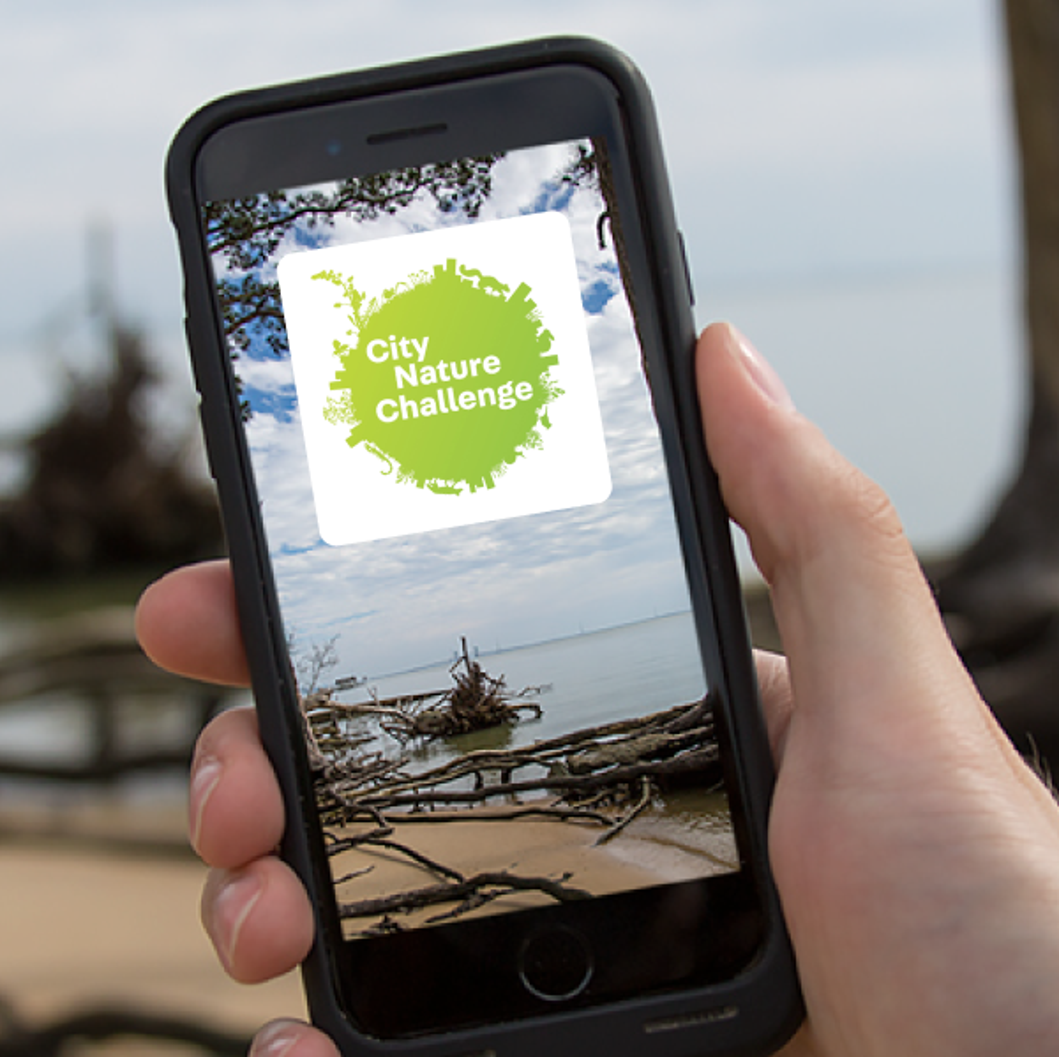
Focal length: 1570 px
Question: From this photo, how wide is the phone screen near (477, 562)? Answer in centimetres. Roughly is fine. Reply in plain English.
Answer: A gripper closing on the phone screen near (477, 562) needs an opening of about 6 centimetres.

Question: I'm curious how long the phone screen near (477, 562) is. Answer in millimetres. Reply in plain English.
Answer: Tip to tip, the phone screen near (477, 562) measures about 118 millimetres.

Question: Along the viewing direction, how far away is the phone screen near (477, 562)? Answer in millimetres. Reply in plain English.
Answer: Relative to the camera, the phone screen near (477, 562) sits at a depth of 220 millimetres.

